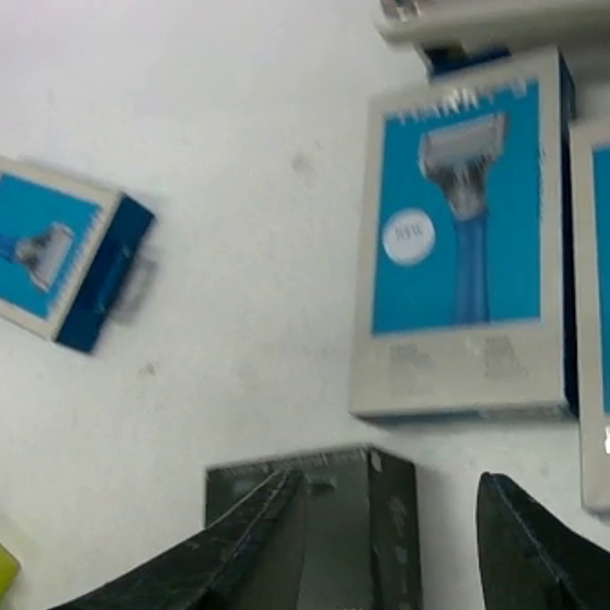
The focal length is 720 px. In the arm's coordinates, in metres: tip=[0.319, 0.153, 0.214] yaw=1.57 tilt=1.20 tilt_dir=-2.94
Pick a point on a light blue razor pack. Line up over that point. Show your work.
Light blue razor pack: pixel (465, 283)
Going straight down, the gripper lands at: (592, 540)
Error right in the image ≈ -0.046 m
Error up in the image ≈ 0.125 m
Image right, in the arm's axes = (cos(yaw), sin(yaw)) = (cos(1.57), sin(1.57)) = (0.001, 1.000)
Image up, in the arm's axes = (-sin(yaw), cos(yaw)) = (-1.000, 0.001)
Move = error right * image right + error up * image up = -0.046 * (0.001, 1.000) + 0.125 * (-1.000, 0.001) = (-0.125, -0.046) m
New position = tip + move = (0.319, 0.153) + (-0.125, -0.046) = (0.194, 0.107) m
Length of the move = sqrt((-0.125)^2 + (-0.046)^2) = 0.133 m
Already lined up (within 0.02 m)? 0.133 >= 0.02, so no
